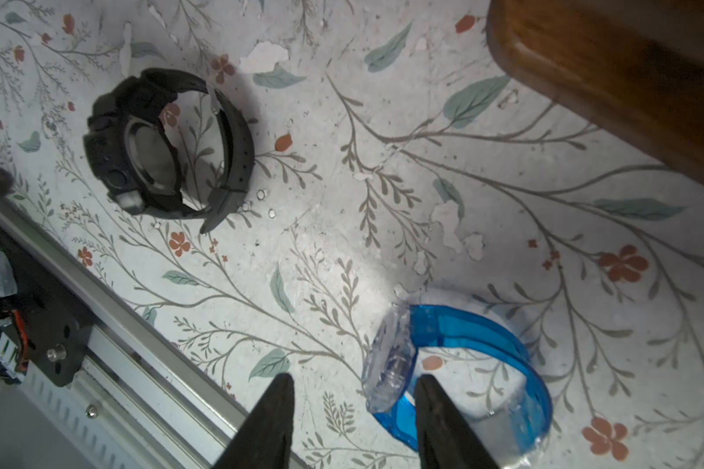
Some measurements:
Question: Tool tip moves 1.2 inches along its heading. Still short of the chunky black watch at pixel [131, 155] afterwards? Return JSON.
Answer: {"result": true}

Question: left or right for the chunky black watch at pixel [131, 155]
Return JSON.
Answer: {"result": "left"}

Question: What depth would a depth sensor at the camera report for the blue watch at pixel [513, 430] (inches)? Return JSON.
Answer: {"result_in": 5}

Question: According to the camera on the gripper, do we move up or down to point at the blue watch at pixel [513, 430]? Return JSON.
Answer: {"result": "down"}

Question: The blue watch at pixel [513, 430], relative to the gripper: left side or right side? Return JSON.
Answer: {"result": "right"}

